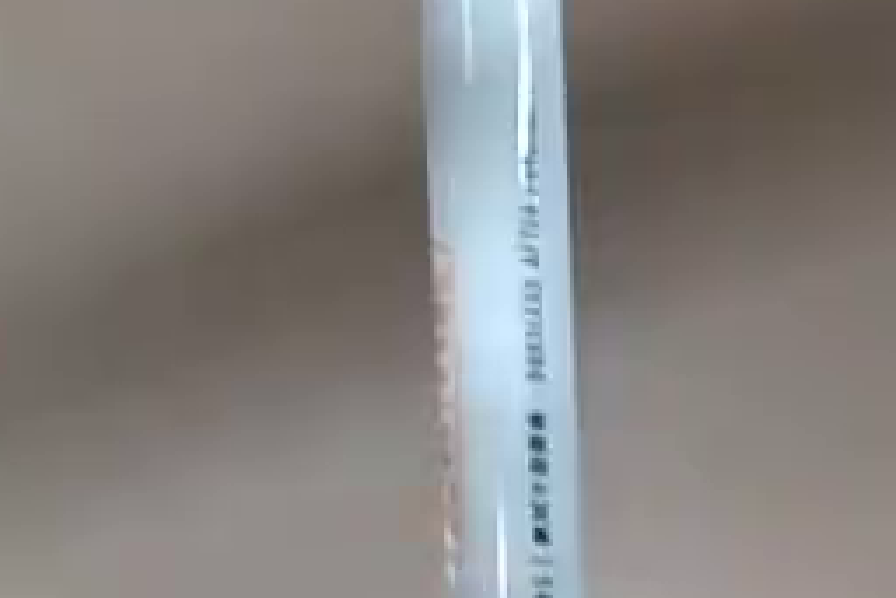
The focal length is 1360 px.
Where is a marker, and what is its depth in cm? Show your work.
Position in the image: (495, 89)
Opposite edges: (445, 513), (574, 508)
Apparent size = √((574 − 445)² + (513 − 508)²) = 129 px
True size ≈ 1.4 cm
Distance = focal length × true size ÷ apparent size = 1360 × 1.4 ÷ 129 = 14.8 cm
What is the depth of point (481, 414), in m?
0.141
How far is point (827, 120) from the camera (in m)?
0.623
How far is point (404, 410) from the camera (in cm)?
64.5
